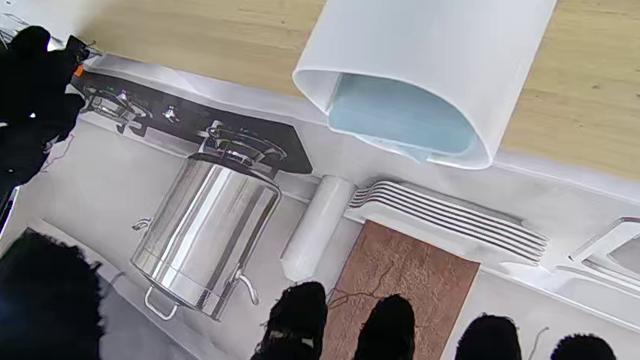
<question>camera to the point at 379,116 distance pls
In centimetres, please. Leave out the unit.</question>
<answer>21.4</answer>
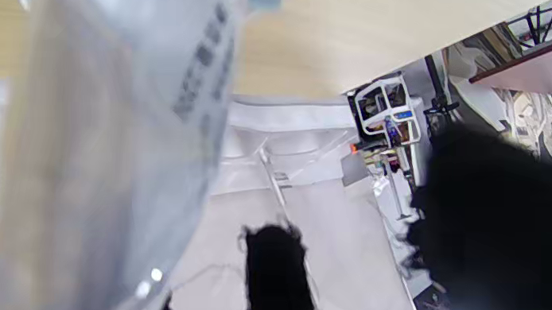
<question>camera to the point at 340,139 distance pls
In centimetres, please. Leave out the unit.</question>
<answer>110.4</answer>
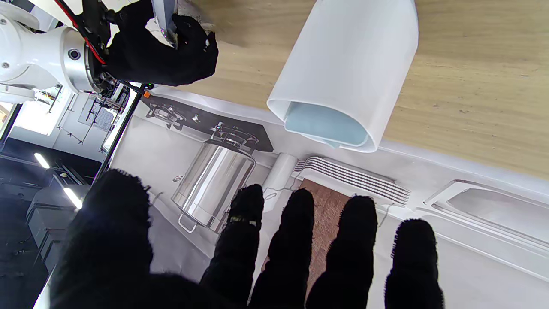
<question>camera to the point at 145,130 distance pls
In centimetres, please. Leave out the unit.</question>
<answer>102.6</answer>
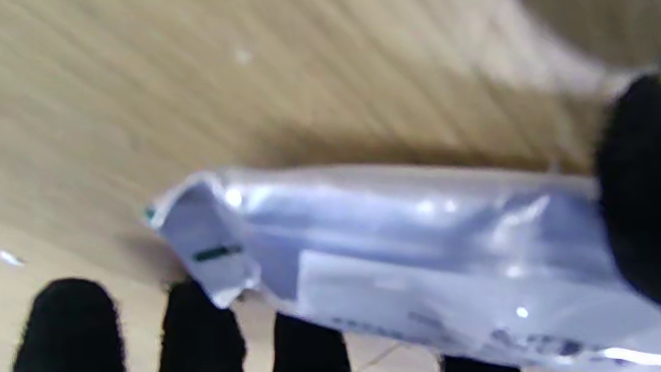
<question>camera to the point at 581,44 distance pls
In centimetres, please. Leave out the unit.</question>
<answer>6.5</answer>
